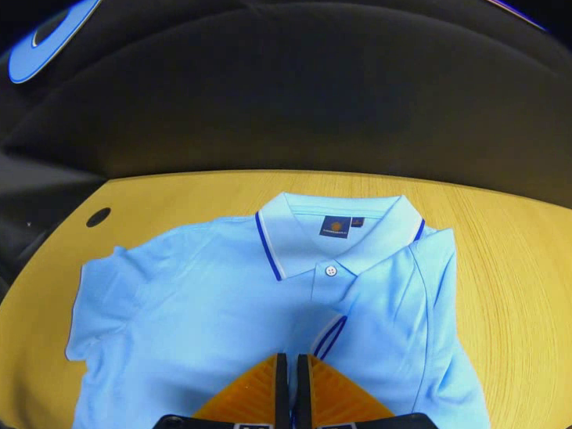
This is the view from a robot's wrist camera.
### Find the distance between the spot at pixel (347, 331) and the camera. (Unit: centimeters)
15.0 cm.

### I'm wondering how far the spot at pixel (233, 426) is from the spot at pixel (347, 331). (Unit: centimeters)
11.5 cm.

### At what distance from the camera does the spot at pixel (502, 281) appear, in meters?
0.157 m.

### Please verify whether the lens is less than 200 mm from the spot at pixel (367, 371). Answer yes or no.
Yes.

